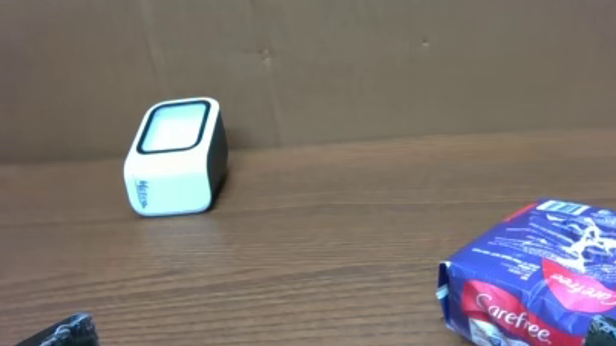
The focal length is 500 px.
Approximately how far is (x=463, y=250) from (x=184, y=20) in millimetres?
459

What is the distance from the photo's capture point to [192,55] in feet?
2.100

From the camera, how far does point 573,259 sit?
276 millimetres

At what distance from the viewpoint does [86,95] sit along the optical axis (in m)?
0.695

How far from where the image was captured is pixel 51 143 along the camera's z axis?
0.743 meters

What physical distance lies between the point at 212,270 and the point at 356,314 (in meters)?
0.141

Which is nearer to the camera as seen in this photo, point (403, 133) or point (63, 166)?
point (403, 133)

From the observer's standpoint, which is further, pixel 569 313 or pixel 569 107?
pixel 569 107

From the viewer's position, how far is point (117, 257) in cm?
48.1

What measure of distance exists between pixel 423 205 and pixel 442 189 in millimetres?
36

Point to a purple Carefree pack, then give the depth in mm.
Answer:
[589,288], 254 mm

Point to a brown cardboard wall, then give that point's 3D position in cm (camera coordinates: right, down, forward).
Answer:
[465, 8], at (18.0, -18.8, 55.3)

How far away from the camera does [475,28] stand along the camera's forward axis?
0.560 m

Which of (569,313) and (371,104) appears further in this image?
(371,104)

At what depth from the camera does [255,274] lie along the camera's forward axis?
42.5cm

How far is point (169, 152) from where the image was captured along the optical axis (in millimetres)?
530

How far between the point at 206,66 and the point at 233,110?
6.7 centimetres

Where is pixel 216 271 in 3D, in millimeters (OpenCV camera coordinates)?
(-78, 85, 438)

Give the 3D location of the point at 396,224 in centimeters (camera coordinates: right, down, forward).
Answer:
(8.2, 4.7, 45.8)
